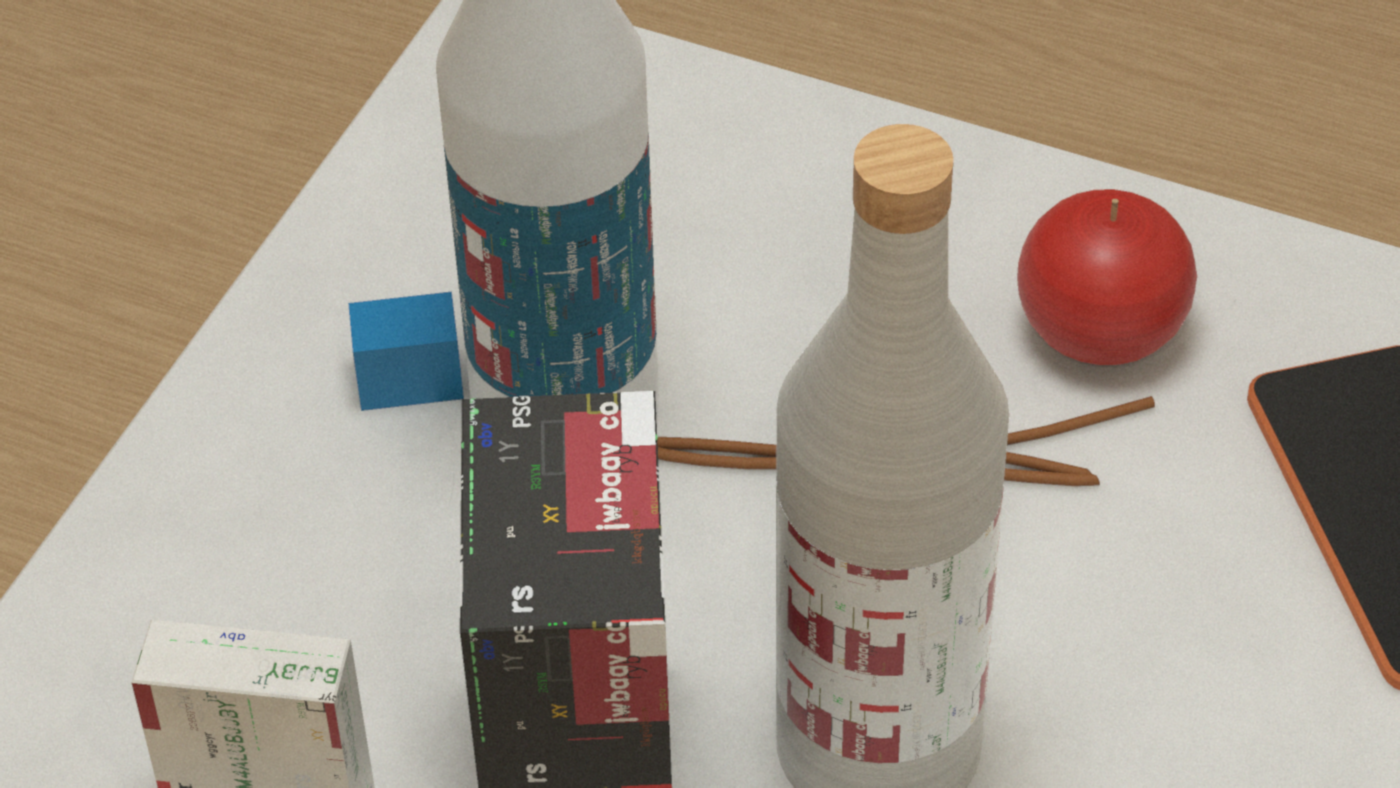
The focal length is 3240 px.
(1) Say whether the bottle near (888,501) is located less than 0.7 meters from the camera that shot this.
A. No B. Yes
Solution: A. No
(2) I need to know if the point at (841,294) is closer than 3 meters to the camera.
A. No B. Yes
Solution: B. Yes
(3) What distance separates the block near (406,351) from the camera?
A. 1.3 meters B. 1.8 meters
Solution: A. 1.3 meters
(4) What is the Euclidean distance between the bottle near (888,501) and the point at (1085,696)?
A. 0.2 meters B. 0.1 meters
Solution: A. 0.2 meters
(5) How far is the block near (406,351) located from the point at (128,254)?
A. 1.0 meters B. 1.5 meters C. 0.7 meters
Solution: A. 1.0 meters
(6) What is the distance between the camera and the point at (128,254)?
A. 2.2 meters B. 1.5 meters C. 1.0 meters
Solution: A. 2.2 meters
